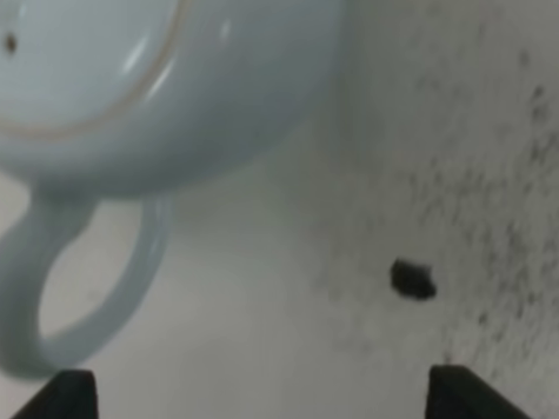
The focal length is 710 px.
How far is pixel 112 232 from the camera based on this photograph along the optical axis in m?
0.182

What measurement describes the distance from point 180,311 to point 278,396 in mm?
32

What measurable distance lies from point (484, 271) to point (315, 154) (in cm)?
4.4

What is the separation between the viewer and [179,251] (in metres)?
0.176

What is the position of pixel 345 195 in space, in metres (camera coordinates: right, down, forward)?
(0.015, -0.003, 0.161)

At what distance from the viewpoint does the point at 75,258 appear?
0.186 meters

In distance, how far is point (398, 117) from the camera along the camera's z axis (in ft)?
0.508

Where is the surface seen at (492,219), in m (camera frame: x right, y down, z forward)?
(0.045, 0.002, 0.152)

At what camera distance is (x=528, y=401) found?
6.12 inches

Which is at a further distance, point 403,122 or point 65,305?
point 65,305

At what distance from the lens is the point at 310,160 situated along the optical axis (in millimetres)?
162

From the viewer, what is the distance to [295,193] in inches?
6.48

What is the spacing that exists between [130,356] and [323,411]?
0.172ft

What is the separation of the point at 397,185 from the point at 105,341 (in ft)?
0.286

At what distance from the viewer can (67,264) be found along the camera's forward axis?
187 millimetres

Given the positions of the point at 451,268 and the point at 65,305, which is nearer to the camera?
the point at 451,268

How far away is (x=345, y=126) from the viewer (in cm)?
15.9

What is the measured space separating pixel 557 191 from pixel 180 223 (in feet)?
0.281

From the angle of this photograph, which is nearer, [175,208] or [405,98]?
[405,98]

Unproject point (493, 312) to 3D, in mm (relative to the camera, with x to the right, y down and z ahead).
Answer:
(46, 22, 155)

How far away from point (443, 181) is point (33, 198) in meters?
0.102
